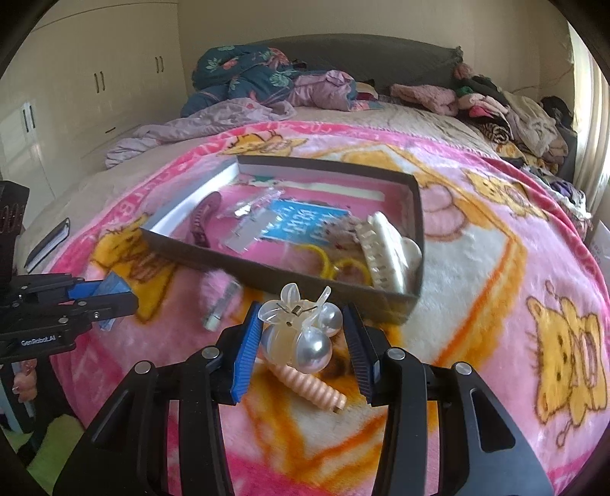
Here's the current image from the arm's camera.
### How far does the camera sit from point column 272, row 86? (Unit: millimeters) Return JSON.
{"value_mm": 1030}

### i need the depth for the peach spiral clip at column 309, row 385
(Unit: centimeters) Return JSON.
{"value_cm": 13.8}

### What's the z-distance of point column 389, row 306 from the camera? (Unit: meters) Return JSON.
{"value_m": 0.163}

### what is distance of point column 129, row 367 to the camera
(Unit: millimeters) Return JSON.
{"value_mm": 151}

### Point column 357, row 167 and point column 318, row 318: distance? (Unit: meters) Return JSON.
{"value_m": 0.282}

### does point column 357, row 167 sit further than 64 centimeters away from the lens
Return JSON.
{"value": false}

